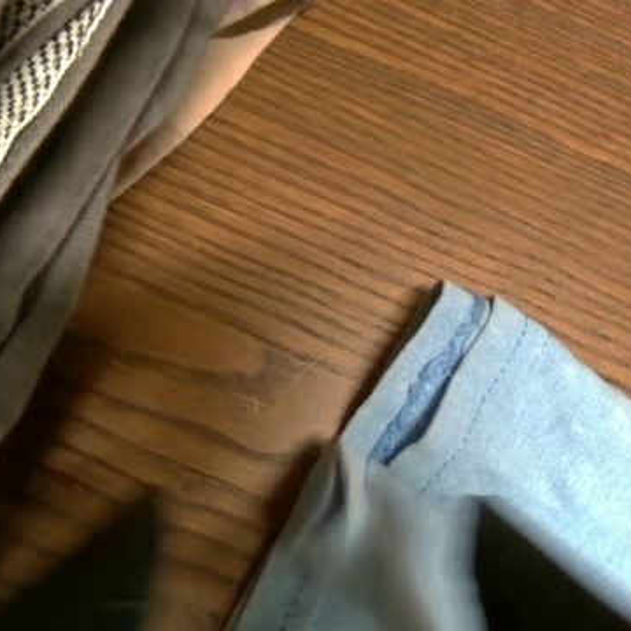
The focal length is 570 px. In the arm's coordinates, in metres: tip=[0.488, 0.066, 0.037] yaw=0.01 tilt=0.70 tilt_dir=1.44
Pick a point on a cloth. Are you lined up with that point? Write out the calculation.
Cloth: at (489, 423)
Spot straight below the gripper: (293, 499)
Offset right in the image ≈ 0.048 m
Offset up in the image ≈ 0.019 m
Image right, in the arm's axes = (cos(yaw), sin(yaw)) = (cos(0.01), sin(0.01)) = (1.000, 0.010)
Image up, in the arm's axes = (-sin(yaw), cos(yaw)) = (-0.010, 1.000)
Move = offset right × image right + offset up × image up = 0.048 × (1.000, 0.010) + 0.019 × (-0.010, 1.000) = (0.048, 0.019) m
New position = tip + move = (0.488, 0.066) + (0.048, 0.019) = (0.536, 0.085) m
Distance to move = √(0.048² + 0.019²) = 0.052 m
Lined up (within 0.02 m)? 0.052 ≥ 0.02, so no
